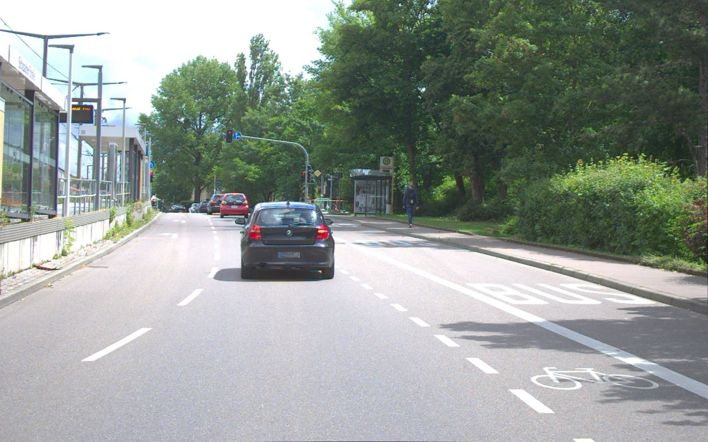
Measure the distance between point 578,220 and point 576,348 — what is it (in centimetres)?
2066

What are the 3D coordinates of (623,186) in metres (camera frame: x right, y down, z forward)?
(6.35, -0.70, 29.56)

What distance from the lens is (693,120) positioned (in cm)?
3633

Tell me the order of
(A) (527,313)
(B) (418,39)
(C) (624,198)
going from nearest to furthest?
(A) (527,313) < (C) (624,198) < (B) (418,39)

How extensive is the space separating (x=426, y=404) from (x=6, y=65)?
12.8m

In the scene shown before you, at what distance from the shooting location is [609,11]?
1575 inches

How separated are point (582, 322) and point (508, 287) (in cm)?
572

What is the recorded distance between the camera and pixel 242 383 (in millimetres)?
10424

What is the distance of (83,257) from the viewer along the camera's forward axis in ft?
89.2

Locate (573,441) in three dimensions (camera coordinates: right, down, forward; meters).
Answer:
(1.41, 1.42, 8.02)

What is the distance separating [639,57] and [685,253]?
66.7 feet

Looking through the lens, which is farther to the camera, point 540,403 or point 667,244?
point 667,244

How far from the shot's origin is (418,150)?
70.6m

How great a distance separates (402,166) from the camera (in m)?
72.4

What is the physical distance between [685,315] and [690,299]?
4.88ft

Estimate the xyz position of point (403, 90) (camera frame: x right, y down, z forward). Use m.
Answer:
(2.75, -6.71, 67.56)

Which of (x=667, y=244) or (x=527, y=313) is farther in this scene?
(x=667, y=244)

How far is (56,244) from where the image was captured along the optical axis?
24.8 m

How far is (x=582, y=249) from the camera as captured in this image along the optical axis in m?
32.2

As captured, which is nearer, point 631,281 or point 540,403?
point 540,403

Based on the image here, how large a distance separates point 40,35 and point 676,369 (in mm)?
60372

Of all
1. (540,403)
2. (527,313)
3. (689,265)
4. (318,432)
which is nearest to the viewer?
(318,432)

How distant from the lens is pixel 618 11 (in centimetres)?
4007
